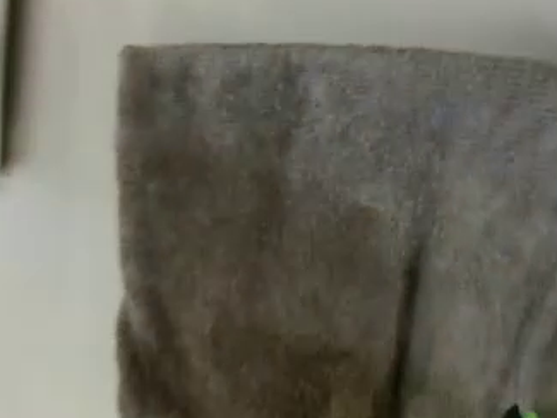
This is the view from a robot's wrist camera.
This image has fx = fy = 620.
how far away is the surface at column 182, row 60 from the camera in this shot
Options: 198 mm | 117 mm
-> 198 mm
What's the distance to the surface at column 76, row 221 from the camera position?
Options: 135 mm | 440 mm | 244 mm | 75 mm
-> 244 mm
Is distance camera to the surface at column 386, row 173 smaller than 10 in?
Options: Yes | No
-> Yes
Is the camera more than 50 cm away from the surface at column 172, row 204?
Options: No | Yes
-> No
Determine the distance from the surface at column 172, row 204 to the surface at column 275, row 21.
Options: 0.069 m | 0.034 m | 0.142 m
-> 0.069 m
